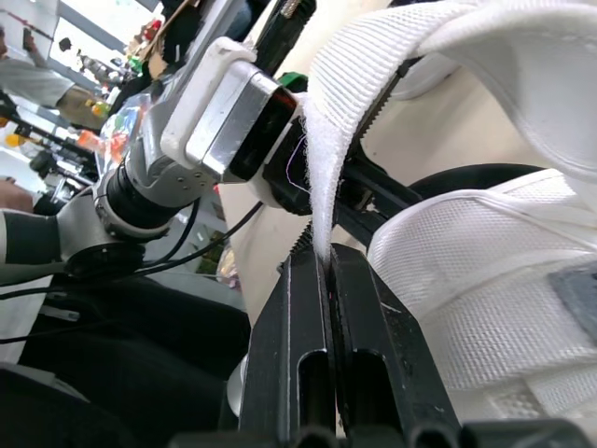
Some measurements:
Looking through the camera, point [548, 249] is about 10.0 cm away.
The picture puts point [20, 248] at a depth of 27.3 cm.
Of point [382, 110] and point [543, 361], the one farther from the camera is point [382, 110].
Point [360, 41] lies at roughly 8.0 cm from the camera.
